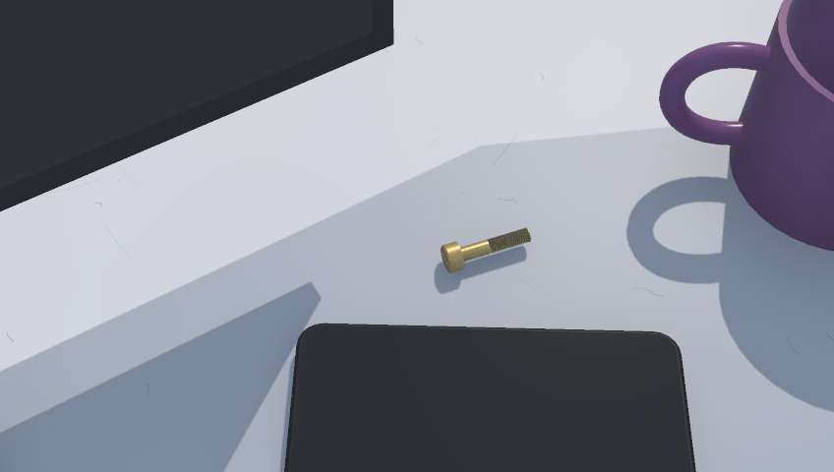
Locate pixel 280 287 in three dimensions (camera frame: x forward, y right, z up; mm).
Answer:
(437, -53, -20)

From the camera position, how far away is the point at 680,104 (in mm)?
442

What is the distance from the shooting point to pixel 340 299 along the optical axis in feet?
1.426

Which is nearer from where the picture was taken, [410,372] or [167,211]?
[410,372]

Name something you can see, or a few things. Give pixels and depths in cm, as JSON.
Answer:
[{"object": "mug", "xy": [774, 119], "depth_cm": 42.5}]

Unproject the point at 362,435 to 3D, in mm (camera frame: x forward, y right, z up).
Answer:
(393, -19, -69)

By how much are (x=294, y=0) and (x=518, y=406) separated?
16.0 centimetres

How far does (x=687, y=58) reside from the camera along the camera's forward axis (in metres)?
0.426

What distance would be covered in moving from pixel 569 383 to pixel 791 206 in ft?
0.384

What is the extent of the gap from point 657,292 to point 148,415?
7.74 inches

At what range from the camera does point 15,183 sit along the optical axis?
0.362 meters

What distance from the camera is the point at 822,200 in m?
0.429

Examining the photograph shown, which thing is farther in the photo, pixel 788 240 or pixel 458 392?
pixel 788 240

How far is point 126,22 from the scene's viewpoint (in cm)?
33.7

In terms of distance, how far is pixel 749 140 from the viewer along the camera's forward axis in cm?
44.8

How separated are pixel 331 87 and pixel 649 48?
0.474 ft

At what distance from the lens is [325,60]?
0.398 meters
